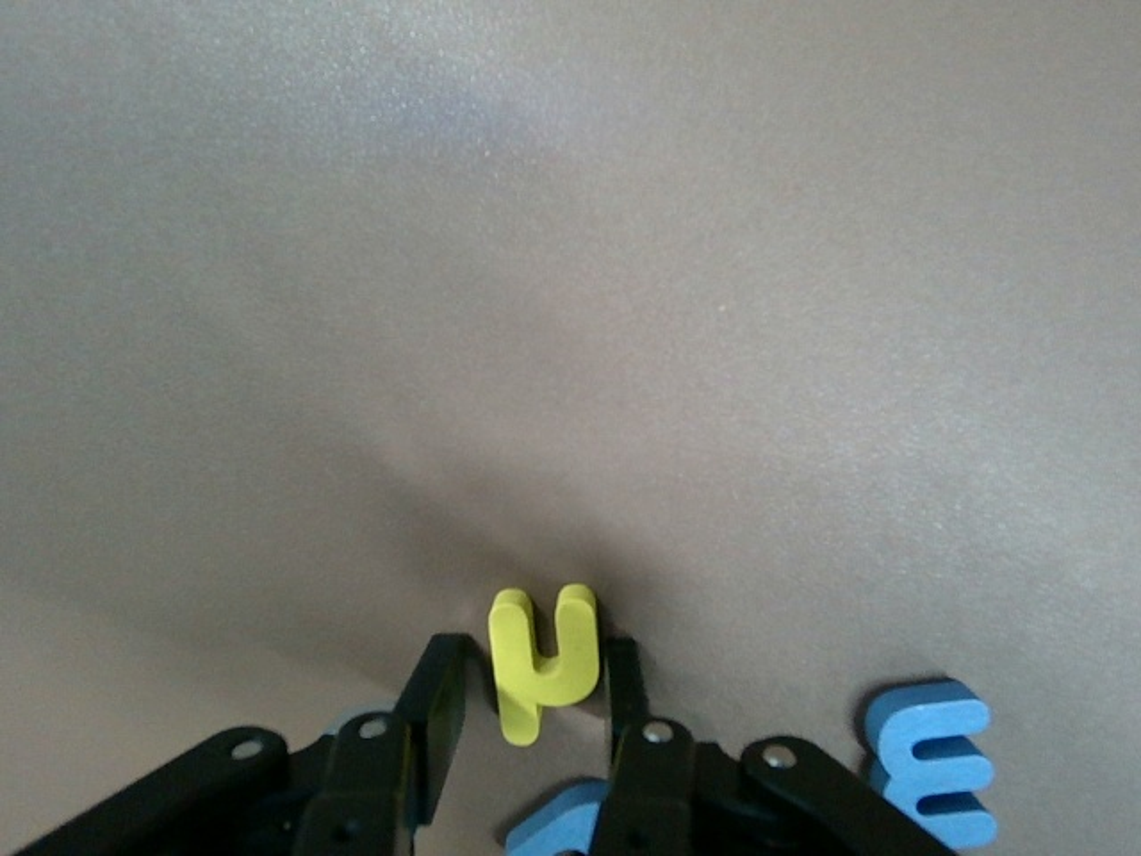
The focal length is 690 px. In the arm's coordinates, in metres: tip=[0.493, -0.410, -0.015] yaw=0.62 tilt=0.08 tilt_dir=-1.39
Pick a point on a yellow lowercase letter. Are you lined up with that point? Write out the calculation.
Yellow lowercase letter: at (541, 664)
Going straight down, the gripper lands at: (532, 697)
Gap right in the image ≈ 0.003 m
Gap up in the image ≈ 0.015 m
Image right, in the arm's axes = (cos(yaw), sin(yaw)) = (cos(0.62), sin(0.62)) = (0.814, 0.581)
Image up, in the arm's axes = (-sin(yaw), cos(yaw)) = (-0.581, 0.814)
Move = gap right × image right + gap up × image up = 0.003 × (0.814, 0.581) + 0.015 × (-0.581, 0.814) = (-0.006, 0.014) m
New position = tip + move = (0.493, -0.410) + (-0.006, 0.014) = (0.487, -0.396) m
Length of the move = √((-0.006)² + 0.014²) = 0.015 m
Lined up (within 0.02 m)? 0.015 < 0.02, so yes
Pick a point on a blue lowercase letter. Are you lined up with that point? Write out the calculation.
Blue lowercase letter: at (927, 764)
Going straight down, the gripper lands at: (532, 697)
Gap right in the image ≈ 0.087 m
Gap up in the image ≈ -0.008 m
Image right, in the arm's axes = (cos(yaw), sin(yaw)) = (cos(0.62), sin(0.62)) = (0.814, 0.581)
Image up, in the arm's axes = (-sin(yaw), cos(yaw)) = (-0.581, 0.814)
Move = gap right × image right + gap up × image up = 0.087 × (0.814, 0.581) + (-0.008) × (-0.581, 0.814) = (0.075, 0.044) m
New position = tip + move = (0.493, -0.410) + (0.075, 0.044) = (0.568, -0.366) m
Length of the move = √(0.075² + 0.044²) = 0.087 m
Lined up (within 0.02 m)? 0.087 ≥ 0.02, so no
